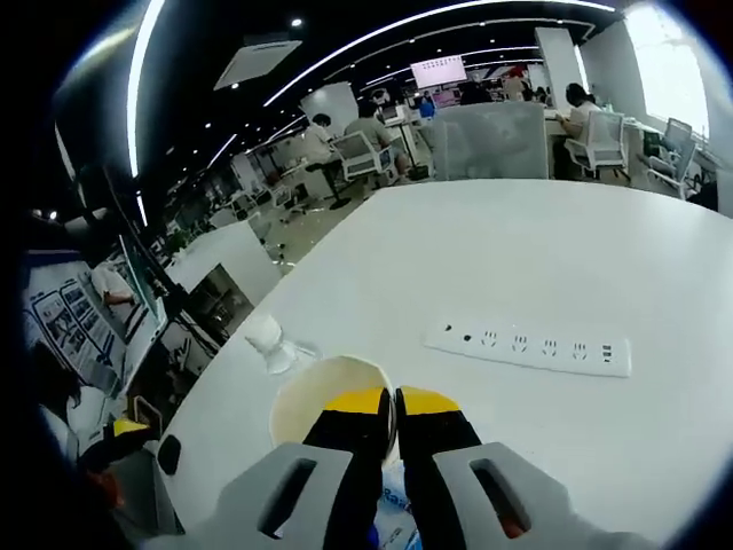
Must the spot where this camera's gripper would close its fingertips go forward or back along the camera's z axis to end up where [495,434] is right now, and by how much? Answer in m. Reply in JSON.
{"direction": "forward", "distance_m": 0.081}

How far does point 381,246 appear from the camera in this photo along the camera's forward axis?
58.8cm

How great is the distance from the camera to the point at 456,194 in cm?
69.1

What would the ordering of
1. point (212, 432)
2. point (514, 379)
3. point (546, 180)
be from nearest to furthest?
point (514, 379) → point (212, 432) → point (546, 180)

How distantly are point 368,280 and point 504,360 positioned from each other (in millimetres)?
313

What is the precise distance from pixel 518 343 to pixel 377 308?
0.24 meters

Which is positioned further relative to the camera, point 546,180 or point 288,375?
point 546,180

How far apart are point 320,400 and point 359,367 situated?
0.04 metres

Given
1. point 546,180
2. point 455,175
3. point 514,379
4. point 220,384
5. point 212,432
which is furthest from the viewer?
point 455,175

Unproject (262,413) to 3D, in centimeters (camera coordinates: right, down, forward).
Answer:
(-20.2, 22.3, 32.4)

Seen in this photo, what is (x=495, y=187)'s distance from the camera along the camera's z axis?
2.172 ft

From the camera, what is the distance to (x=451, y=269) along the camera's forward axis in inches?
17.46

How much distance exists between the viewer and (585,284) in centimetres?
30.1

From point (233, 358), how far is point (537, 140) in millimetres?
1064

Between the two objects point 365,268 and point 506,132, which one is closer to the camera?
point 365,268

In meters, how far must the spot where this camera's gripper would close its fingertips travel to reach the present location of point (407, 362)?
0.21

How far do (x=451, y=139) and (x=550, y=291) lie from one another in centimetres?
71.8

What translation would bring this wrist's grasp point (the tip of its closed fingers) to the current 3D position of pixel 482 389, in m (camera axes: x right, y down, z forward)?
(0.110, 0.079, 0.131)

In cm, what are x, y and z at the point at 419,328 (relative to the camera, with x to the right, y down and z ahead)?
(5.6, 7.5, 36.6)

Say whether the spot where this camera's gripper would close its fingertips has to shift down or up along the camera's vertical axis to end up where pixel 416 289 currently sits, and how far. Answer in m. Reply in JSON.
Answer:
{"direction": "up", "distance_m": 0.039}

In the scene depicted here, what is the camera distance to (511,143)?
25.30 inches

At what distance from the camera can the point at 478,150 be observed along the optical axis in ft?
2.42

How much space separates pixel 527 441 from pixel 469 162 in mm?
871

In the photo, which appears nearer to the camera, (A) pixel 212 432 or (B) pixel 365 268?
(A) pixel 212 432

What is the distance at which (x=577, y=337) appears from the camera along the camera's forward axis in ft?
0.82

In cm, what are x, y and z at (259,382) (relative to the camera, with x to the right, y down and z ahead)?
(-23.3, 19.1, 38.1)

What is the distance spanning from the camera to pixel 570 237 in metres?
0.39
